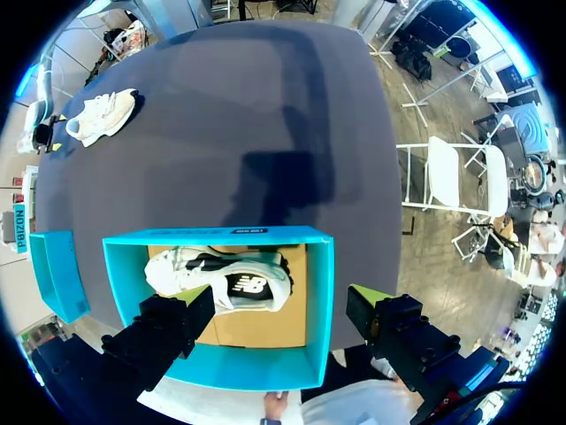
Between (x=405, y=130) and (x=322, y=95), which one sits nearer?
(x=322, y=95)

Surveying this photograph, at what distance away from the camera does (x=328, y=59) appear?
35.4 cm

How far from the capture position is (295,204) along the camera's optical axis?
1.195ft

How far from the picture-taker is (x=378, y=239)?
37.9 centimetres

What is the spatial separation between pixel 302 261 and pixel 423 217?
4.651ft

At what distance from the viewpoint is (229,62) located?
1.113 ft

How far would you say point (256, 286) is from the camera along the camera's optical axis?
30.8 cm

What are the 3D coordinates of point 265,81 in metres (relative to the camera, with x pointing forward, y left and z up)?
(0.348, 0.037, 0.313)

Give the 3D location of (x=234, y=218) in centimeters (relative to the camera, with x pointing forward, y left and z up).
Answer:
(35.8, 9.2, -0.3)

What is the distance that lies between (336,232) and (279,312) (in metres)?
0.208

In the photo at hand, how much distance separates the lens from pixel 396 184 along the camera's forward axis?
0.378 m

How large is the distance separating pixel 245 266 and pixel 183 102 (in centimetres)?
39.5

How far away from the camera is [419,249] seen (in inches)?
48.47

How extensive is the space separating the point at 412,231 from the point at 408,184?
1.226ft

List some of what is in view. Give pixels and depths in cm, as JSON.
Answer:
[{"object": "table", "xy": [203, 115], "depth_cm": 34.4}]

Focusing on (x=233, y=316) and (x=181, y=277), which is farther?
(x=233, y=316)

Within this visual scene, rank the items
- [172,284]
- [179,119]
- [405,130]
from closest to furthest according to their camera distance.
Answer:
1. [172,284]
2. [179,119]
3. [405,130]

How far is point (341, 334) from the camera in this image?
38.4 centimetres
